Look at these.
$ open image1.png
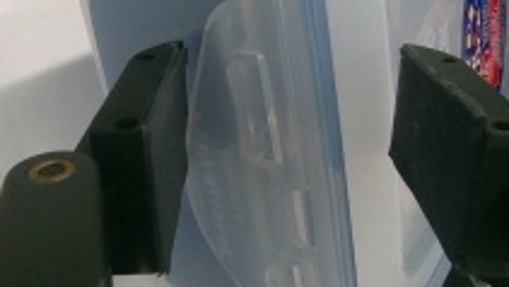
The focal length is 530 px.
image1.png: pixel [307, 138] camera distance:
0.10 m
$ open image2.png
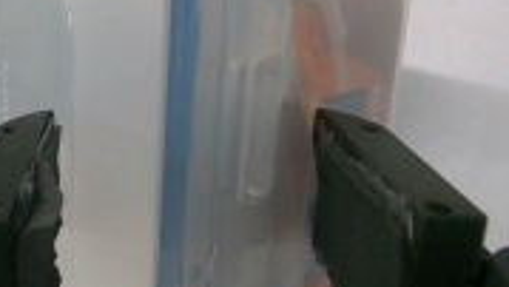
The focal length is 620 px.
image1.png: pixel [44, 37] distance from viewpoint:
0.17 m
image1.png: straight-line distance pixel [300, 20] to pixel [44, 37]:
0.10 m
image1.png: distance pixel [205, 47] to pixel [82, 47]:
0.08 m
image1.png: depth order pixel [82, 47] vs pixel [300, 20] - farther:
Pixel [82, 47]
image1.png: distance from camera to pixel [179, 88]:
0.11 m
